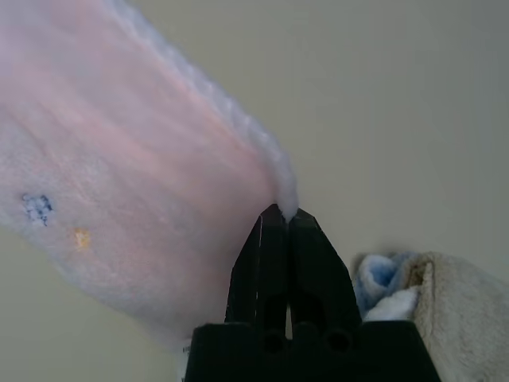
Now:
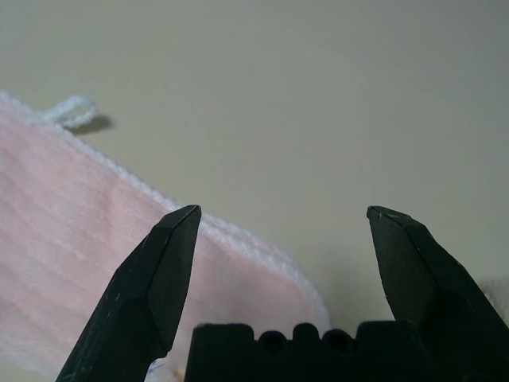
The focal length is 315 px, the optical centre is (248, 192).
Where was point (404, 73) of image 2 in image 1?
[460, 16]
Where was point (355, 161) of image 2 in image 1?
[368, 92]
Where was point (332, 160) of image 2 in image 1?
[345, 82]
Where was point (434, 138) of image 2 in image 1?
[456, 100]
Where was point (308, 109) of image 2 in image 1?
[342, 15]
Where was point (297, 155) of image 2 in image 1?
[309, 62]
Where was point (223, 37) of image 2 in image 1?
out of view
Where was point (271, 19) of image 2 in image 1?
out of view
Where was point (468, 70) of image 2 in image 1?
out of view
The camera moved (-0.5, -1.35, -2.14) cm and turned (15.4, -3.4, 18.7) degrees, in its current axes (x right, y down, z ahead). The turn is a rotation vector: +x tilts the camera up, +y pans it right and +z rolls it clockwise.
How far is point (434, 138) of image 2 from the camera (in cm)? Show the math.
In image 1: (456, 100)
Lens distortion: too large to triangulate
Depth by eye ≈ 32.4 cm
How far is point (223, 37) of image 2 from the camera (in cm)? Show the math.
In image 1: out of view, so can't triangulate
Depth by eye ≈ 33.4 cm
